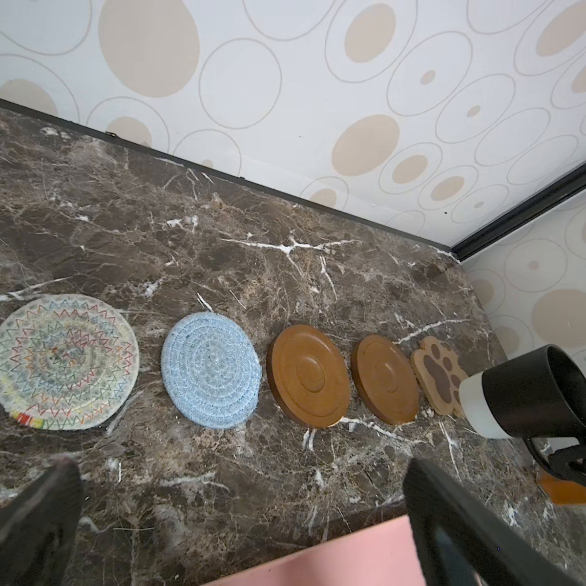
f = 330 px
**Does the end effector need a leftward or rightward shift to align with the black cup at pixel (531, 401)? Answer in JSON.**
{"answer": "right"}

**From the fingertips, how far forward (along the gripper axis) is the black cup at pixel (531, 401), in inches? Answer in JSON.**
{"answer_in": 7.6}

